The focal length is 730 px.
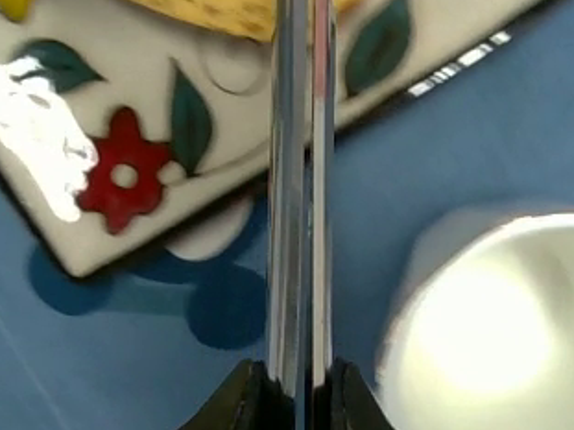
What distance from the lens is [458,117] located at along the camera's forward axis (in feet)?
0.849

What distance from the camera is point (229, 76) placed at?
0.849ft

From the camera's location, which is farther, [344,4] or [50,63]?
[50,63]

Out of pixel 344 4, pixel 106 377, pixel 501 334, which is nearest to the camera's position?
pixel 344 4

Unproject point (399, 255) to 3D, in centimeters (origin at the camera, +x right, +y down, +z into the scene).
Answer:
(4.2, 1.5, 26.7)

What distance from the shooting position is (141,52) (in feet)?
0.867

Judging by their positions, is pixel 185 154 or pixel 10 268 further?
pixel 10 268

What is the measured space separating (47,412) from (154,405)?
45 mm

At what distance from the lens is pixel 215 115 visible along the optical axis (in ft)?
0.852

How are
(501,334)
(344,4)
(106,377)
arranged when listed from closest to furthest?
(344,4)
(501,334)
(106,377)

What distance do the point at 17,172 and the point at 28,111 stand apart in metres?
0.022

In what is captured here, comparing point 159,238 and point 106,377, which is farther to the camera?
point 106,377

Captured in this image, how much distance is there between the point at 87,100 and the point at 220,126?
0.049 meters

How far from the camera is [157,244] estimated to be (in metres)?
0.262

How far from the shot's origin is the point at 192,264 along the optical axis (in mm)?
277

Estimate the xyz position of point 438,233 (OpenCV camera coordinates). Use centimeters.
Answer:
(5.2, 0.6, 24.5)

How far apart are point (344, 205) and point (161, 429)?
11.5cm

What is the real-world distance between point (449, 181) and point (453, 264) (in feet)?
0.365

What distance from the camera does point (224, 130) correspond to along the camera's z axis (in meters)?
0.258

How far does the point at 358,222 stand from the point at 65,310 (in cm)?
12.0

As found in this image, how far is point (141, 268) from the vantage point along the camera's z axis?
0.916ft

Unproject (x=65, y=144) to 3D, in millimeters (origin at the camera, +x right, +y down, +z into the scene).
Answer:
(-79, -25, 268)

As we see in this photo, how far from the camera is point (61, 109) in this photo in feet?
0.880
